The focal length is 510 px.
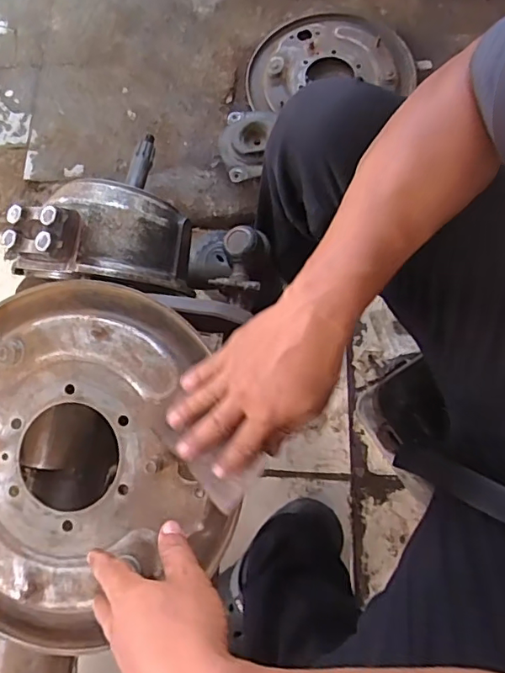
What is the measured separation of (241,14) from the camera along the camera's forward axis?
0.919 metres

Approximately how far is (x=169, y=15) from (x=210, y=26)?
92 mm

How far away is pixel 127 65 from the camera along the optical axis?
2.995 feet

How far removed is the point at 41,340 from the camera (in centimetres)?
45.8

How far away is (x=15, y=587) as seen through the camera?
451 mm

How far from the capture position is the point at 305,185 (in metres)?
0.433

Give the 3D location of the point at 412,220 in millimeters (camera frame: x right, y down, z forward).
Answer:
(111, -83, 351)

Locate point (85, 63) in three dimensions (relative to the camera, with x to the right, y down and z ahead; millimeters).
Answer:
(-336, -551, 930)

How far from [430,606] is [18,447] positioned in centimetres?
35.8

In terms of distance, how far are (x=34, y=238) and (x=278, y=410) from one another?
0.922 feet

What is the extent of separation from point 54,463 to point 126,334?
13.7 centimetres

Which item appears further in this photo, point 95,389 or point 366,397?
point 366,397

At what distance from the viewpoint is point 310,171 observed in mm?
424

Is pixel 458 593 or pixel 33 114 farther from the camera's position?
pixel 33 114

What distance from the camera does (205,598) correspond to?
347 mm

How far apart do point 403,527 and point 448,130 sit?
587 mm

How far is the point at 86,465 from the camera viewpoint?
502mm

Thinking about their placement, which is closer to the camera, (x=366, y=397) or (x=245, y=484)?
(x=245, y=484)

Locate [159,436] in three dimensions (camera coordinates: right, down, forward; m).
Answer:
(-0.081, 0.081, 0.448)

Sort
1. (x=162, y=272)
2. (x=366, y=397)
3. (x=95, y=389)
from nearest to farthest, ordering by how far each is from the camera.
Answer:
(x=95, y=389) → (x=162, y=272) → (x=366, y=397)

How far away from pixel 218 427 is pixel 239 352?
0.065 m

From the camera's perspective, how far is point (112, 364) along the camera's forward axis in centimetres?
45.5

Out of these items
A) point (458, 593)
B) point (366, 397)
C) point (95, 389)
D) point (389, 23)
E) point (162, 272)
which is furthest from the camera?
point (389, 23)
